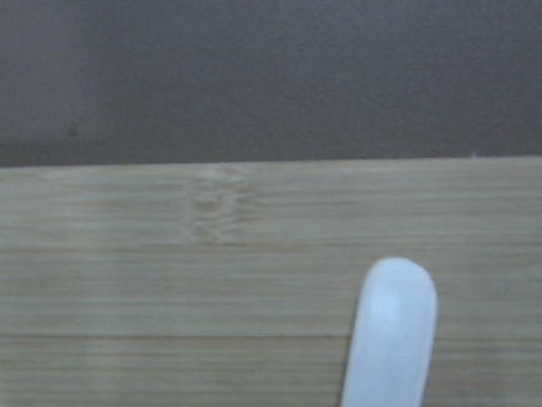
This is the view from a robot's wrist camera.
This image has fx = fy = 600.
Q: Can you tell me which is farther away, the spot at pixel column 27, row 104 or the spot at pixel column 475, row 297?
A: The spot at pixel column 27, row 104
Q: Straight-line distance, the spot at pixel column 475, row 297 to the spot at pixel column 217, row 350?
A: Approx. 0.061 metres
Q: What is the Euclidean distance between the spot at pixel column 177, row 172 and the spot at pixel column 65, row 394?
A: Approx. 0.060 metres
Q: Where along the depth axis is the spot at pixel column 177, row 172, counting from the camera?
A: Approx. 0.140 metres
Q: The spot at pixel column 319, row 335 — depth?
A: Approx. 0.137 metres
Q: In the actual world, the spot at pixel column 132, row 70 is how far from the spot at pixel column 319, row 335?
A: Approx. 0.082 metres
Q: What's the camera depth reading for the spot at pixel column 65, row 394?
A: Approx. 0.144 metres
